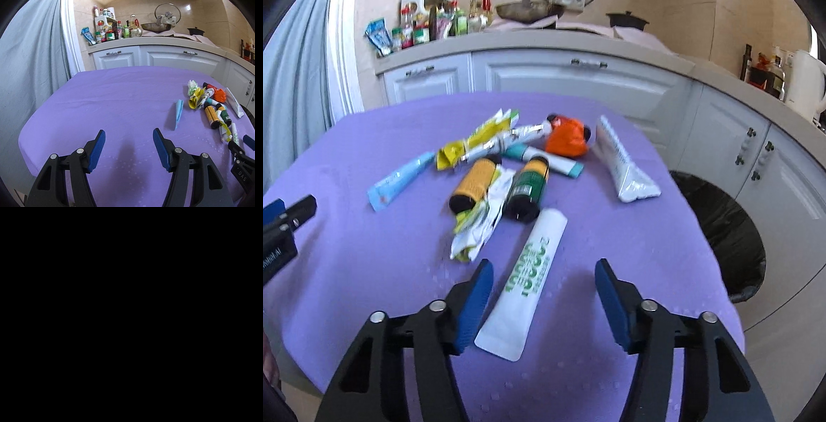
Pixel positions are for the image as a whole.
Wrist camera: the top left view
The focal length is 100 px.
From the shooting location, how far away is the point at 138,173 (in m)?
0.114

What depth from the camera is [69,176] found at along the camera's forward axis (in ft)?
0.349

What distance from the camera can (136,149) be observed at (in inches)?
5.73

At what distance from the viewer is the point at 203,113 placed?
181 mm

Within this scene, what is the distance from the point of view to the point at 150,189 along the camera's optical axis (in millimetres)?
92

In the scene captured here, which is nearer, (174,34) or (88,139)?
(88,139)

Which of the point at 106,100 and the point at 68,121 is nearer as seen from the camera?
the point at 68,121

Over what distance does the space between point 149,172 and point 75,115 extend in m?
0.215

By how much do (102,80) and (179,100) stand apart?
31.0 centimetres

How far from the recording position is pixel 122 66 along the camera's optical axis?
72.8cm

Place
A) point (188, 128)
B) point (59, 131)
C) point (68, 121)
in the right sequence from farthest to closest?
point (68, 121) > point (59, 131) > point (188, 128)

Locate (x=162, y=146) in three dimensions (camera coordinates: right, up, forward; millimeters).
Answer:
(32, -38, 85)

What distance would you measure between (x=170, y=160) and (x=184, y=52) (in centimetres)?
75.7

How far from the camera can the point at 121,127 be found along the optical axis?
0.186m

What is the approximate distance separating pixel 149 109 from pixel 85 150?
16.7 cm

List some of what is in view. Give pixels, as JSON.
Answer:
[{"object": "grey curtain", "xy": [28, 63]}]

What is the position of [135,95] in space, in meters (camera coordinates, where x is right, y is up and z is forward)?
(0.020, 0.033, 0.269)

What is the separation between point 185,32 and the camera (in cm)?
79.9
